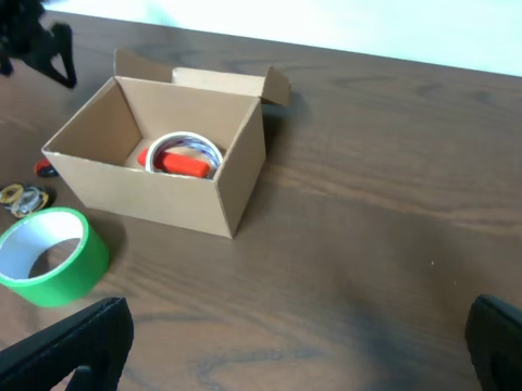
Estimate the distance from the fingertips to the green tape roll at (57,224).
(A) 0.565 m (B) 0.384 m (C) 0.831 m (D) 1.222 m
(B)
Relative to my gripper, is the box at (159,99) on the left or the right?
(A) left (B) right
(A)
How far ahead of the fingertips, along the gripper's axis, is the box?
(A) 0.616 m (B) 0.379 m (C) 0.233 m (D) 0.144 m
(B)
